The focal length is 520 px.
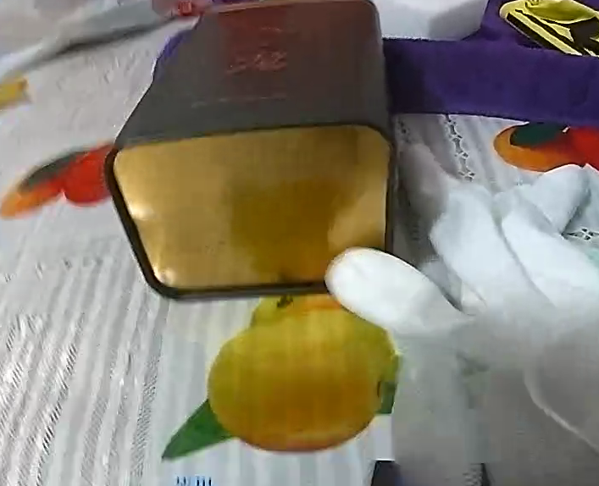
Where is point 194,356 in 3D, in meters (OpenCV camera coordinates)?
(-0.033, 0.033, 0.155)

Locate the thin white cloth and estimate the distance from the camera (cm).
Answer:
(445,437), 11.2 cm

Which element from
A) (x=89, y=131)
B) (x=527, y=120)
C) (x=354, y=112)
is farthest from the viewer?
(x=89, y=131)

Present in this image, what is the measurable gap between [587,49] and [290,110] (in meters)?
0.211

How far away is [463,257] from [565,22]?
0.826ft

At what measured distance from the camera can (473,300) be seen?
0.134 m

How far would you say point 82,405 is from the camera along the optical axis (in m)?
0.146

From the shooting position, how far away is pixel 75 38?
371 mm

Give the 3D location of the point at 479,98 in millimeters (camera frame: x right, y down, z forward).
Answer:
(84, -74, 240)

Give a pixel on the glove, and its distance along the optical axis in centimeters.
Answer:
(572, 301), 12.5 centimeters

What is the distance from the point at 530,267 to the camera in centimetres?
13.5

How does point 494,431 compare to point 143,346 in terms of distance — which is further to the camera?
point 143,346

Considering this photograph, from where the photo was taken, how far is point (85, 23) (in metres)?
0.363

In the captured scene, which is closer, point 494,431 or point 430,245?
point 494,431

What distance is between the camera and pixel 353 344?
0.152m

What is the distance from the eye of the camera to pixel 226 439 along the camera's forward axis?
13.2 centimetres

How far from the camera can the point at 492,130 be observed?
0.236 metres

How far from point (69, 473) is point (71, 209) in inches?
5.00

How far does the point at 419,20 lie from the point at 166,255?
0.595 ft
